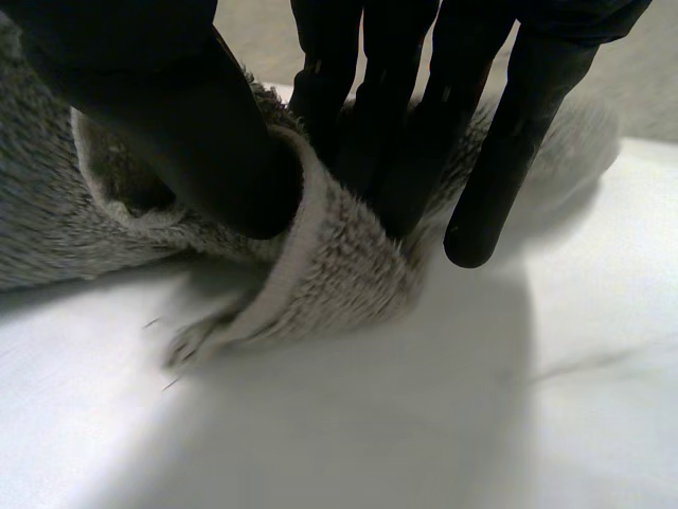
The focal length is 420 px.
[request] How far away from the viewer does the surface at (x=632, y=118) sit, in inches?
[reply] About 20 in.
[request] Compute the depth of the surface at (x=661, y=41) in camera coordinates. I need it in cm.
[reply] About 47 cm.
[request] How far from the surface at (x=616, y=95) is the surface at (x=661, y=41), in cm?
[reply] About 7 cm.
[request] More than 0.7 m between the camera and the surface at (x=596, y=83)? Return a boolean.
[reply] False
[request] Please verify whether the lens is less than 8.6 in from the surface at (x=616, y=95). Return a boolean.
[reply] False
